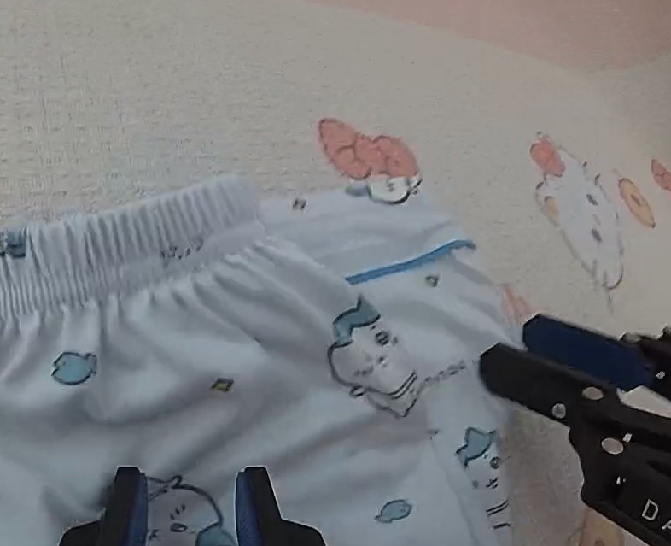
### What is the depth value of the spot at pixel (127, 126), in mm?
~189 millimeters

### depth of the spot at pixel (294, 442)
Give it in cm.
~13.0 centimeters

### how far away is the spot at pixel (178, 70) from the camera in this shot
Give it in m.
~0.221 meters

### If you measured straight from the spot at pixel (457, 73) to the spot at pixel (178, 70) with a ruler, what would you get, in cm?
~21.9 centimeters

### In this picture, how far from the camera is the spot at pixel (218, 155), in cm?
~20.3 centimeters

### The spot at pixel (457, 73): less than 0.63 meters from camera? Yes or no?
yes

